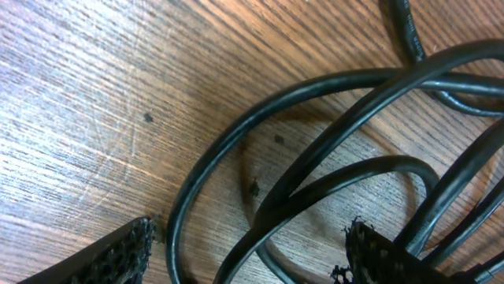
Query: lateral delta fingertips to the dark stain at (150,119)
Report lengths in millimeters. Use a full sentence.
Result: In the left-right direction, the dark stain at (150,119) is displaced from the claw by 34 millimeters to the left.
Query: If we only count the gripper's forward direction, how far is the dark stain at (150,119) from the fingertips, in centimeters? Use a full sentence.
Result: Looking down the gripper's axis, the fingertips are behind the dark stain at (150,119) by 1.0 centimeters.
